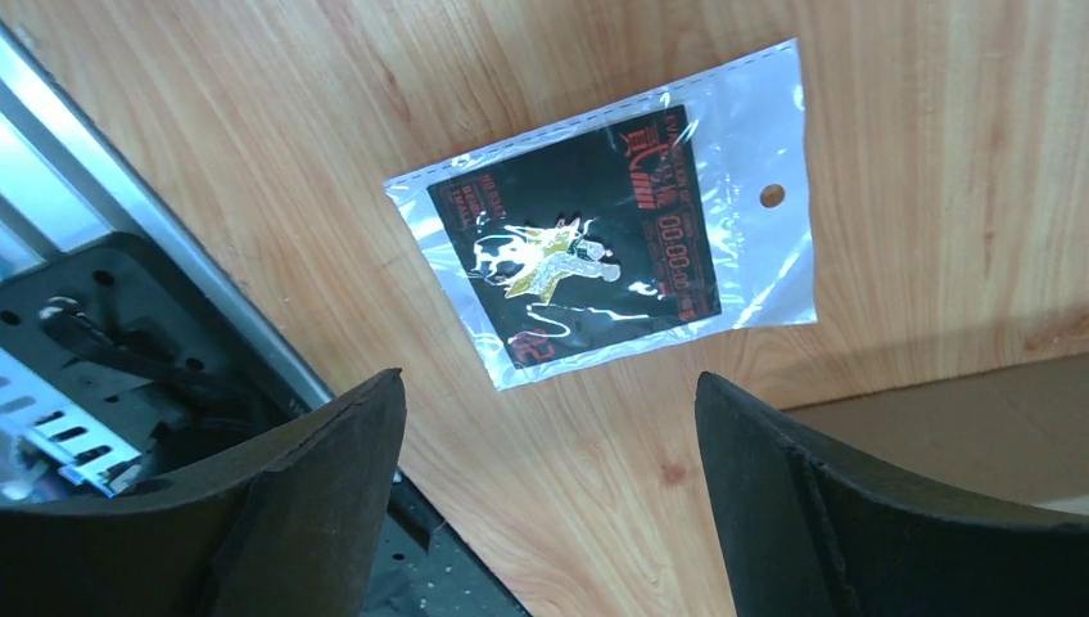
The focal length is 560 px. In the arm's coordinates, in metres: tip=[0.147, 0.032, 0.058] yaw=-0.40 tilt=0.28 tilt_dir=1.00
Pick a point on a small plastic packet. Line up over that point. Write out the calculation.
Small plastic packet: at (610, 230)
Going straight down, the gripper lands at: (543, 279)
Offset right in the image ≈ 0.022 m
Offset up in the image ≈ 0.019 m
Image right, in the arm's axes = (cos(yaw), sin(yaw)) = (cos(-0.40), sin(-0.40)) = (0.921, -0.389)
Image up, in the arm's axes = (-sin(yaw), cos(yaw)) = (0.389, 0.921)
Move = offset right × image right + offset up × image up = 0.022 × (0.921, -0.389) + 0.019 × (0.389, 0.921) = (0.028, 0.009) m
Target = tip + move = (0.147, 0.032) + (0.028, 0.009) = (0.175, 0.041) m
Distance to move = √(0.028² + 0.009²) = 0.029 m
Lined up already (within 0.02 m)? 0.029 ≥ 0.02, so no
